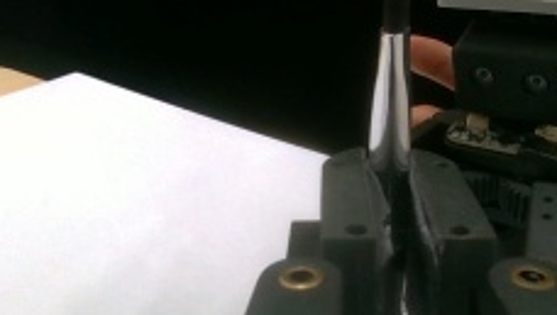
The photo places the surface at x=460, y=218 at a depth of 7.8 cm.
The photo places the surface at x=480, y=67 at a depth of 19.8 cm.
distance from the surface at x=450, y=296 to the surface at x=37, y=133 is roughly 43.7 cm
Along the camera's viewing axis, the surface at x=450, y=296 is 7.4 cm out.
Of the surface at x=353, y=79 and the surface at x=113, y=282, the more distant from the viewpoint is the surface at x=353, y=79.
